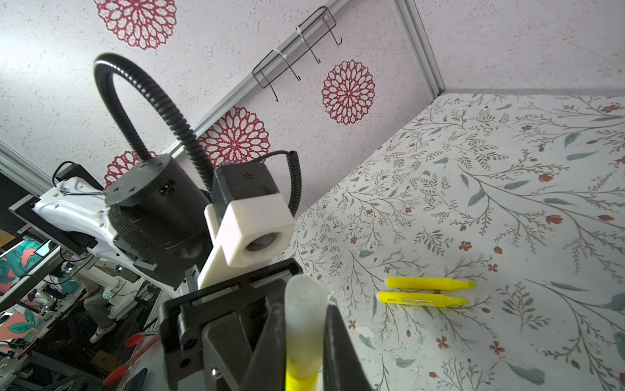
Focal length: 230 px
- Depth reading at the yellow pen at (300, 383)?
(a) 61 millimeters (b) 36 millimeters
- a
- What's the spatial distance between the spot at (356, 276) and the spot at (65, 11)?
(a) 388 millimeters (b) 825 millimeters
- b
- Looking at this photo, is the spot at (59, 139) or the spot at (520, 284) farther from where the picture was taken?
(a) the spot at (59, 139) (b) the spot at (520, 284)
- a
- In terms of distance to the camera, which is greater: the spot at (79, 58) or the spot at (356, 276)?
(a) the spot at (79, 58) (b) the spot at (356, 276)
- a
